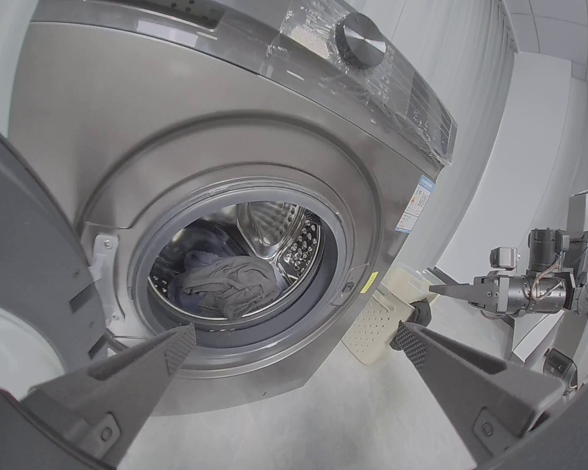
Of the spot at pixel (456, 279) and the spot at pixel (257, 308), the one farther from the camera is the spot at pixel (456, 279).
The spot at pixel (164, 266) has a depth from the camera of 54 cm.
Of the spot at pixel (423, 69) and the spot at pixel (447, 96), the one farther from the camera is the spot at pixel (447, 96).
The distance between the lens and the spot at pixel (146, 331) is 25 cm.
